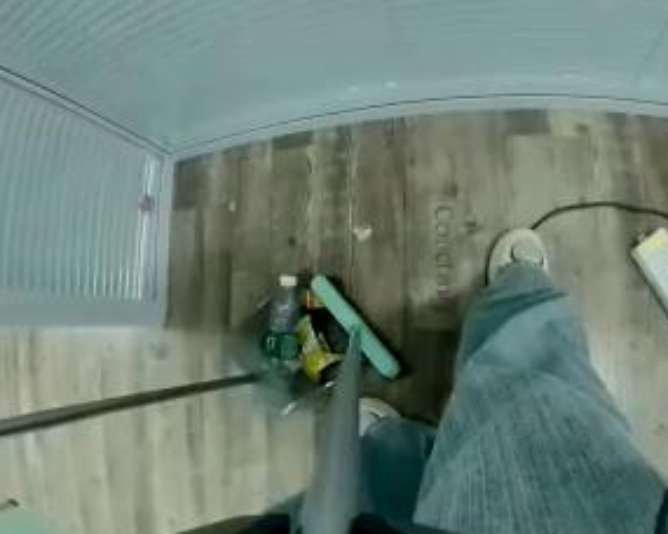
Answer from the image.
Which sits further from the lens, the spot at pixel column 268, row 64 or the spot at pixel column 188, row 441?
the spot at pixel column 188, row 441

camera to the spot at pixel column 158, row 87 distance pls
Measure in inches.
~28.7 in

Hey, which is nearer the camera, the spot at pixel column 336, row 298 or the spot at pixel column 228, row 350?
the spot at pixel column 336, row 298

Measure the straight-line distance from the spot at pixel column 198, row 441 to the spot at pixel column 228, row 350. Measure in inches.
~10.8 in

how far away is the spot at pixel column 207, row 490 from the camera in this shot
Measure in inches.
~31.4 in

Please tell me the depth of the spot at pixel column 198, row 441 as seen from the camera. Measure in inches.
~32.7 in

